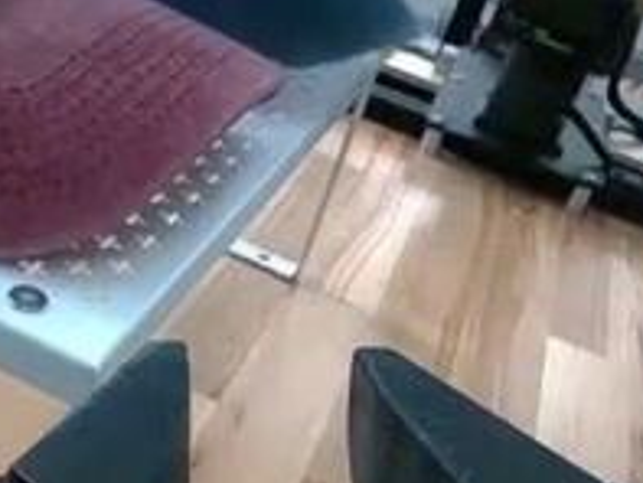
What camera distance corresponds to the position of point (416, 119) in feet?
2.734

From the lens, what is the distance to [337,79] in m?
0.403

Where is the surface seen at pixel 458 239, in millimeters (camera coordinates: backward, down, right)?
(-703, -1, 85)

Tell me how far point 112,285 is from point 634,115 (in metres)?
0.649

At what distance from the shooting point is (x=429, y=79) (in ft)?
2.866

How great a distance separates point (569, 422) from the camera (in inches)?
21.89

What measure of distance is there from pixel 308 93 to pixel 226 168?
71 mm

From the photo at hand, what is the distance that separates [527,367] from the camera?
591 millimetres

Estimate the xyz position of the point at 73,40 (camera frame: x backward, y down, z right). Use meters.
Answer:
(-0.277, -0.054, -0.067)

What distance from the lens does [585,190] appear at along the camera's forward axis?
0.804 m

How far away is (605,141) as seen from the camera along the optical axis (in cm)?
82.8

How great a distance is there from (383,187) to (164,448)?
0.656 metres

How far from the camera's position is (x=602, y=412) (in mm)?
576

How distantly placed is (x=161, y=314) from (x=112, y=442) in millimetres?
189

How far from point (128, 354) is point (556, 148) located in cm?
61.5

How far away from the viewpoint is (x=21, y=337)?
0.762 feet

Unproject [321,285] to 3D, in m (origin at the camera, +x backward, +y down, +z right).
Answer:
(-0.597, 0.024, -0.002)

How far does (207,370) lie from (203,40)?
0.750 feet
